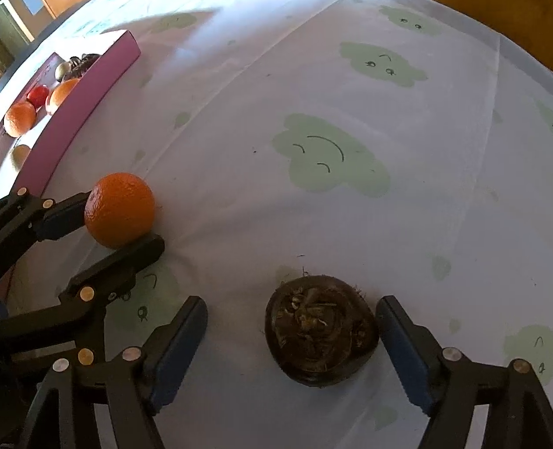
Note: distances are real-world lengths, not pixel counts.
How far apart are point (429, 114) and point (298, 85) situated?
87mm

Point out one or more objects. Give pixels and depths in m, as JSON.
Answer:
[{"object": "dark brown round fruit", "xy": [321, 336], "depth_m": 0.090}, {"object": "tablecloth", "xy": [340, 117], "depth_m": 0.146}]

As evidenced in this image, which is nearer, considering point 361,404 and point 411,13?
point 361,404

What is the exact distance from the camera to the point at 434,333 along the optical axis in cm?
10.4

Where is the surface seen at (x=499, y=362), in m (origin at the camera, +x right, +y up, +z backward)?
(0.117, -0.074, -0.092)

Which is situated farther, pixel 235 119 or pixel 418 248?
pixel 235 119

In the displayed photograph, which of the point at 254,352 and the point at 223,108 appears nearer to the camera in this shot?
the point at 254,352

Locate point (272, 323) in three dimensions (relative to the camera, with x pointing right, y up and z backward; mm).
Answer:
(-2, -37, -97)

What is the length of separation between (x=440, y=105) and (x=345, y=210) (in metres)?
0.107

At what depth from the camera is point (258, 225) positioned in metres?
0.130

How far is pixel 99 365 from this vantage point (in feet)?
0.210

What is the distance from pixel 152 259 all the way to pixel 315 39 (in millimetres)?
193

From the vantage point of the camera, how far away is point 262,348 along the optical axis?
0.363 feet

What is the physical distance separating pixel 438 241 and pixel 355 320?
6.5 centimetres

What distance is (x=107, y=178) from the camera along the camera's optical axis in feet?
0.375

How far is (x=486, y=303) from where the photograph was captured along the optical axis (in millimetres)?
104

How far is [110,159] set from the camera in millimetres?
153

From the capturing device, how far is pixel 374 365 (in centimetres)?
10.3
